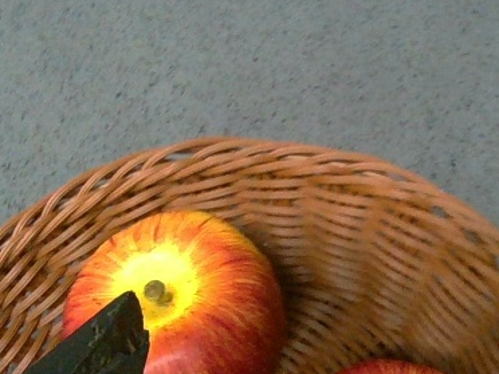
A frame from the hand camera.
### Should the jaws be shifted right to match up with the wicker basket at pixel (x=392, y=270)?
yep

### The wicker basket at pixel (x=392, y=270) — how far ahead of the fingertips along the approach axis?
The fingertips would draw level with the wicker basket at pixel (x=392, y=270) after a forward move of 8.1 cm.

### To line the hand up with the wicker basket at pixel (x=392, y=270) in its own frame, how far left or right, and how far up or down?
The sideways and vertical offset from the gripper's axis to the wicker basket at pixel (x=392, y=270) is 2.2 cm to the right and 5.8 cm down.

